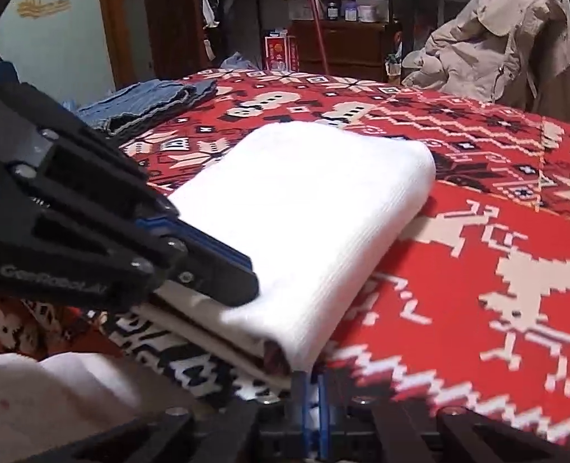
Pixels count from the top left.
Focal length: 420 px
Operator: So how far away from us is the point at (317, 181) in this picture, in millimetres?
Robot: 254
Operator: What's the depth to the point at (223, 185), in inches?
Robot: 10.4
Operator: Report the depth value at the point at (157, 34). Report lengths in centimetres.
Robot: 277.3
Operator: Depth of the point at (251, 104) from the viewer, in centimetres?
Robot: 56.0
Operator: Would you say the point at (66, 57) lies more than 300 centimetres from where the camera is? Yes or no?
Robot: no
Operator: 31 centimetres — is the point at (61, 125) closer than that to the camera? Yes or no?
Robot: yes
